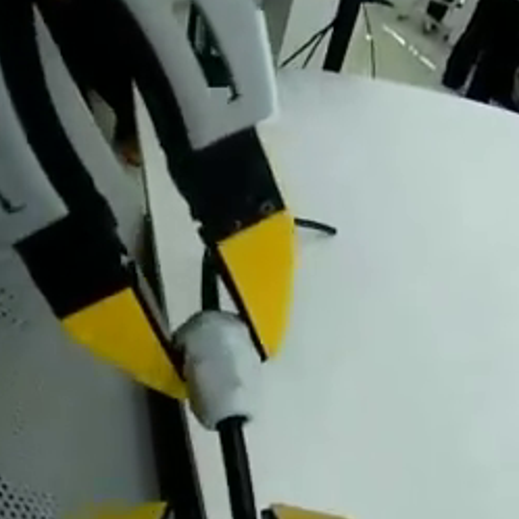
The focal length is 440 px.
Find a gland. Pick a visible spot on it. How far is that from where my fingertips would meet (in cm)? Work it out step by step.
Where the fingertips would meet: pixel (240, 517), depth: about 12.5 cm
Gland: pixel (213, 369), depth: about 10.5 cm
Ahead = object depth - fingertip depth = 10.5 - 12.5 = -2.0 cm
Right of the fingertips: about -0.7 cm
Down from the fingertips: about -4.9 cm
Distance = sqrt(ahead^2 + right^2 + down^2) = sqrt((-2.0)^2 + (-0.7)^2 + (-4.9)^2) = 5.3 cm
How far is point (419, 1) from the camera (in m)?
3.519
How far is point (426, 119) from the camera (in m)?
0.528
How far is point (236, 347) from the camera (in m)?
0.109
